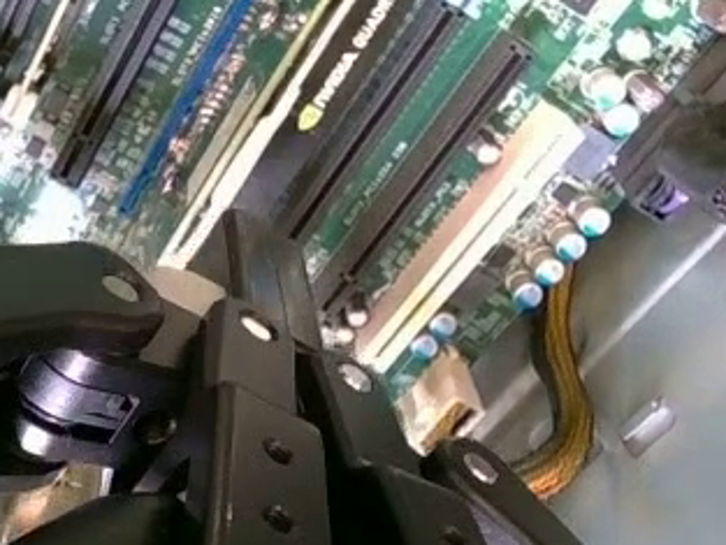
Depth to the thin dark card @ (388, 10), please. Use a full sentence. The thin dark card @ (388, 10) is at a depth of 157 mm.
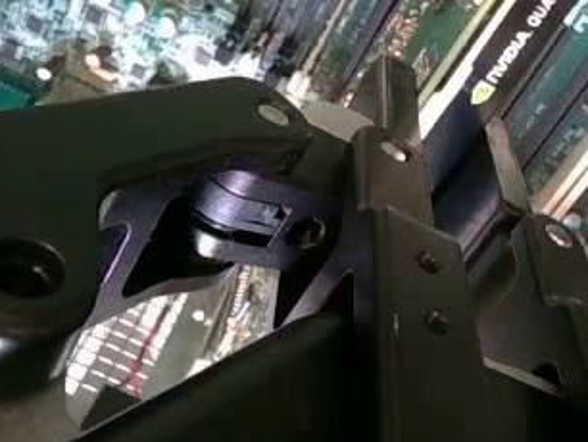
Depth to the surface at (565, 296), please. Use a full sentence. The surface at (565, 296) is at a depth of 108 mm.
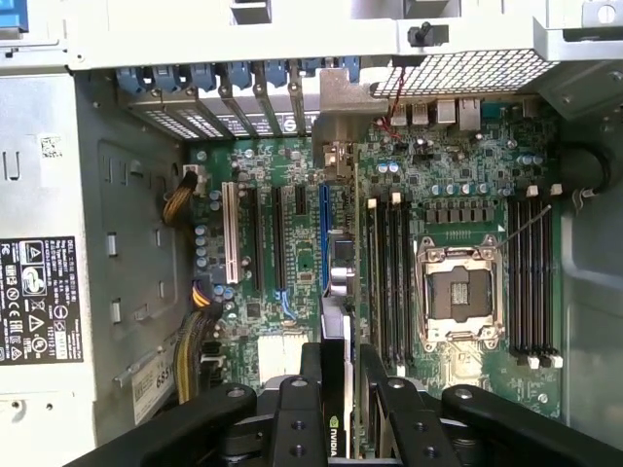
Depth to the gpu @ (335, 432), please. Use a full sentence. The gpu @ (335, 432) is at a depth of 156 mm.
